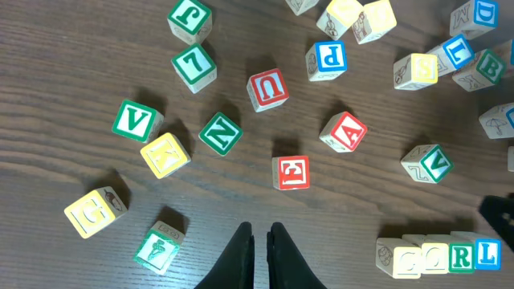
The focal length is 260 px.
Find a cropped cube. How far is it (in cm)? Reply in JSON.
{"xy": [157, 251], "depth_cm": 21.9}
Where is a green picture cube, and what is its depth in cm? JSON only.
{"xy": [140, 120], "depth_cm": 22.3}
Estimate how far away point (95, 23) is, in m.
0.252
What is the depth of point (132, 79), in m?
0.253
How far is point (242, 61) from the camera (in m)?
0.270
